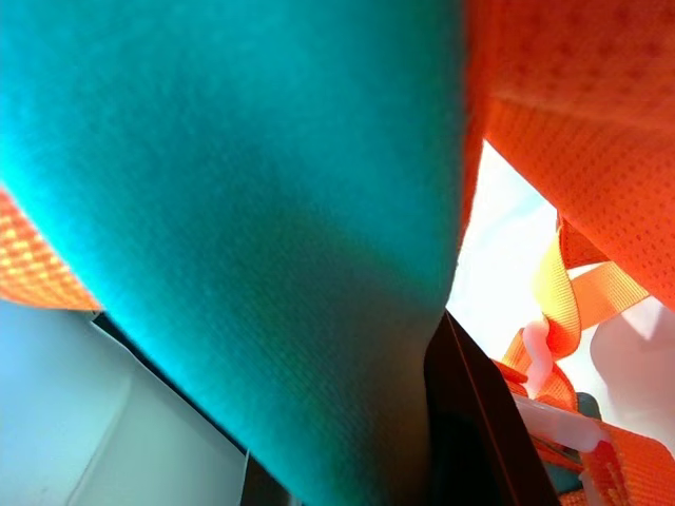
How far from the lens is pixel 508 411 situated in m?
0.06

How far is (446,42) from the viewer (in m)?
0.05

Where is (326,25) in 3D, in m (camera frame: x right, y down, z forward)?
(-0.001, -0.026, 0.047)

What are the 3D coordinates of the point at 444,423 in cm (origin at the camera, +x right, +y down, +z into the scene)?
(1.7, 2.5, 6.2)

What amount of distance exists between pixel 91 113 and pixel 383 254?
0.04 meters

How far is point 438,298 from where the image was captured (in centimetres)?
6.6

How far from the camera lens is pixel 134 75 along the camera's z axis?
44mm

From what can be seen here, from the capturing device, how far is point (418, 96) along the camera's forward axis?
0.05 meters

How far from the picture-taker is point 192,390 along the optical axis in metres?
0.06

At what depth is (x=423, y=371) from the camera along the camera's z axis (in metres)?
0.06

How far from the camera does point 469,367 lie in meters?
0.07

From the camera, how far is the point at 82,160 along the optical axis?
0.05 m

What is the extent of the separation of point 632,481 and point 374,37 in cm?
12.2

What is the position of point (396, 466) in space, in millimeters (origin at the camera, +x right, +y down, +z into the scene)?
(9, 30, 58)
